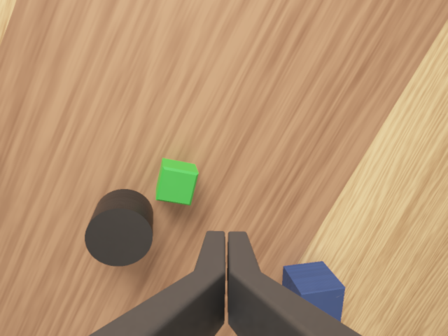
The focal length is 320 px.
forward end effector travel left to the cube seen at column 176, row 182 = 10 centimeters
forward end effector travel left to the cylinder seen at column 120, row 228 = 9 centimeters
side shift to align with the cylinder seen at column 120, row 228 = left: 6 centimeters
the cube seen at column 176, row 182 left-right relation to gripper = left
